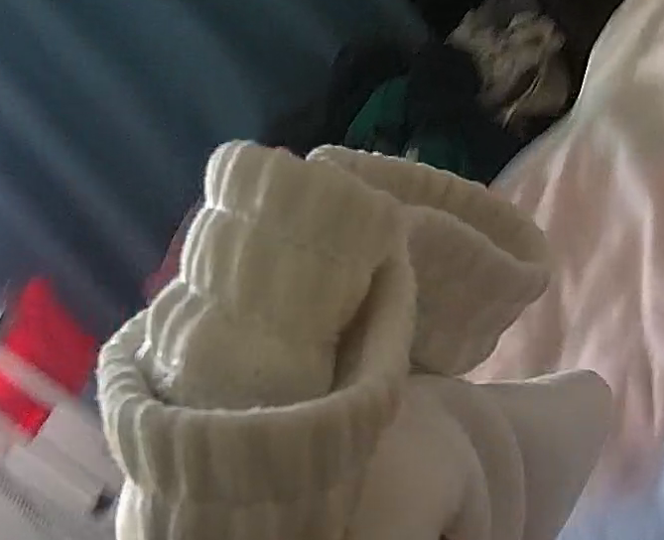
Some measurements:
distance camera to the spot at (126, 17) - 147cm
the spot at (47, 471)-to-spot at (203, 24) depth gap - 34cm
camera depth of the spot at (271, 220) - 10cm
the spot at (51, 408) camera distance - 128cm
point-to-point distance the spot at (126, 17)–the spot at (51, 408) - 82cm
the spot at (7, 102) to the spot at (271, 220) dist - 154cm
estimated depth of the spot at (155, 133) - 154cm
